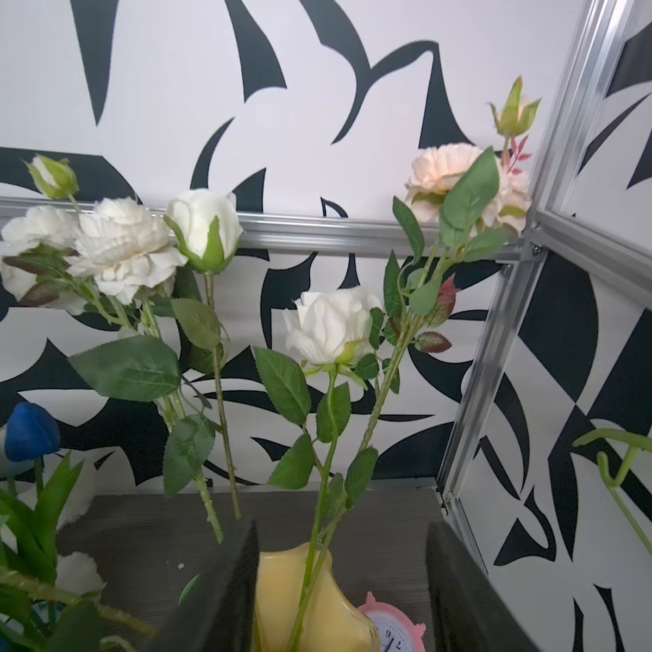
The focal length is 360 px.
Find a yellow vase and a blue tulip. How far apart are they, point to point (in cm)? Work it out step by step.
Yellow vase: pixel (339, 630), depth ≈ 27.8 cm
Blue tulip: pixel (31, 442), depth ≈ 28.7 cm
Difference in the image plane ≈ 27.7 cm
Depth difference = 28.7 - 27.8 = 0.9 cm
Distance = √(difference in the image plane² + depth difference²) = √(27.7² + 0.9²) = 27.7 cm
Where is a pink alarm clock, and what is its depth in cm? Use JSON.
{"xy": [382, 609], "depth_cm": 44.5}
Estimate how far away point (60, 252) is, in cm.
27.0
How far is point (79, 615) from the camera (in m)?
0.176
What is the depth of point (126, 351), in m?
0.257
